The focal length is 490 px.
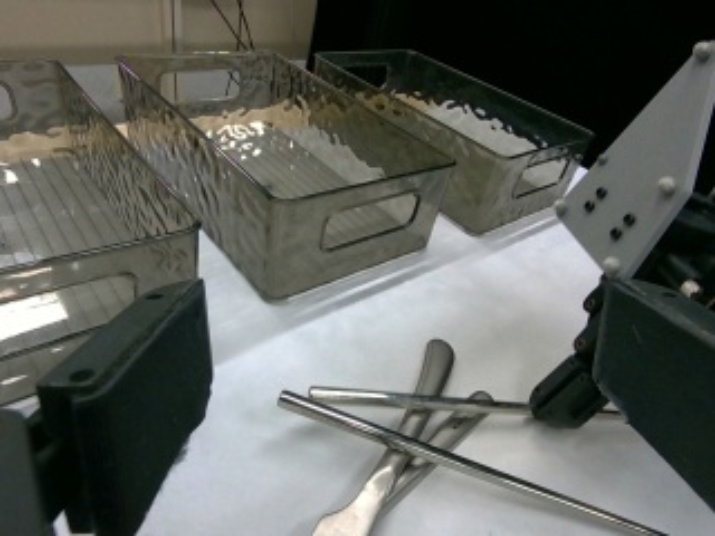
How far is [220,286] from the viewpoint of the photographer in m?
0.315

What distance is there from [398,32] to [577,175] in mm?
487

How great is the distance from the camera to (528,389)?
0.954ft

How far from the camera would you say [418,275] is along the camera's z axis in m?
0.361

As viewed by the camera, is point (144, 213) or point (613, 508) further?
point (144, 213)

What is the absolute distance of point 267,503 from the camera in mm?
212

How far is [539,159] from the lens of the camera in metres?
0.408

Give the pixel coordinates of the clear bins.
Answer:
(282, 190)

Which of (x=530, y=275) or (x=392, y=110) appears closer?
(x=530, y=275)

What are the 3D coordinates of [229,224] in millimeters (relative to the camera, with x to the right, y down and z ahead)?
(-84, -29, 319)

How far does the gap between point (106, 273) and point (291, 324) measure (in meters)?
0.114

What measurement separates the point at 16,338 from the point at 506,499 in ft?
0.857

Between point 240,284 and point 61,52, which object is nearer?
point 240,284

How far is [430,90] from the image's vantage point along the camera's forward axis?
596 mm

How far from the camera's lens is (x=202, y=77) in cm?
46.2

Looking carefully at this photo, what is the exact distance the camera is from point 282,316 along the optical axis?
0.304 m

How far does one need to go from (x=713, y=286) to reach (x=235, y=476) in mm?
214

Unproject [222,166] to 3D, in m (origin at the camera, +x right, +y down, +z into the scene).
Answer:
(-0.084, -0.063, 0.302)
